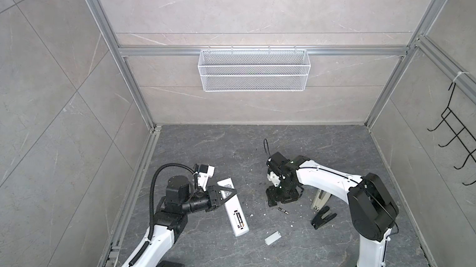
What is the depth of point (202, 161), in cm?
108.3
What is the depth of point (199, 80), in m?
0.906
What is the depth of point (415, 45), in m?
0.898
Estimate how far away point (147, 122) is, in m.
1.218
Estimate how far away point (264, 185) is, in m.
0.995
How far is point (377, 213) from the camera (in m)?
0.516
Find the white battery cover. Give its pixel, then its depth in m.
(271, 238), 0.849 m
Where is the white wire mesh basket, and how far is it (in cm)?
(232, 64), 93.5 cm
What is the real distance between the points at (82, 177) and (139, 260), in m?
0.456
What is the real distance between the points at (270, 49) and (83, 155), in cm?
78.0
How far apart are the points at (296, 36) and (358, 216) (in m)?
0.708
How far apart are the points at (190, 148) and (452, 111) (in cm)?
105.1
